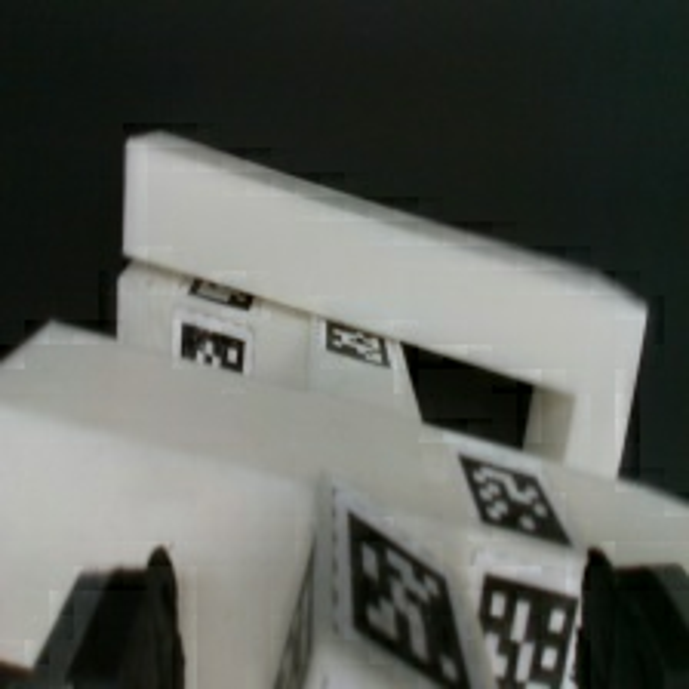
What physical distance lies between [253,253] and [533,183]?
102mm

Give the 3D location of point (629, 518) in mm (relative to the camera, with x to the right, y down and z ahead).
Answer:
(60, 22, 105)

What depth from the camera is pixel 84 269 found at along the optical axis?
17.9 centimetres

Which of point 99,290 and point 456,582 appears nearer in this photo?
point 456,582

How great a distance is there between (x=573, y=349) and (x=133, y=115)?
6.11 inches

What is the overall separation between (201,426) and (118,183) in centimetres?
10.3

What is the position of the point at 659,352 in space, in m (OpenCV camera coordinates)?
(0.120, 0.003, 0.188)

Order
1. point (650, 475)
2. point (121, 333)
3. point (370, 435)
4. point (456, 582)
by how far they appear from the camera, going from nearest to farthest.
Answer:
1. point (456, 582)
2. point (370, 435)
3. point (121, 333)
4. point (650, 475)

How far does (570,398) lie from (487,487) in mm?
73

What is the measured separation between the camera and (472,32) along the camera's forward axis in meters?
0.170

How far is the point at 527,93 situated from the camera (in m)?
0.173

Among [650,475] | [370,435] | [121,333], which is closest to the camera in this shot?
[370,435]

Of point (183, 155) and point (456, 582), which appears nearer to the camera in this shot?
point (456, 582)

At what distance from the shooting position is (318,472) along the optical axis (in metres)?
0.095

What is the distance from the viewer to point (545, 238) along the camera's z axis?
180mm

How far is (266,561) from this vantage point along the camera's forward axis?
9.4cm

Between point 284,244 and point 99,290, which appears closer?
point 284,244

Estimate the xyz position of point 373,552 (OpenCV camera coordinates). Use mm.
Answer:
(4, 19, 78)

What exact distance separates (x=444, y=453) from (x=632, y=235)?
0.118 meters

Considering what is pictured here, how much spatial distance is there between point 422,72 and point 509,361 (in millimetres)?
64

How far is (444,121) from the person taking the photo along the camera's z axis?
0.571ft

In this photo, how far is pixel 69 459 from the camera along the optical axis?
0.089 m

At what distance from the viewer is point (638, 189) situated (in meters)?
0.179
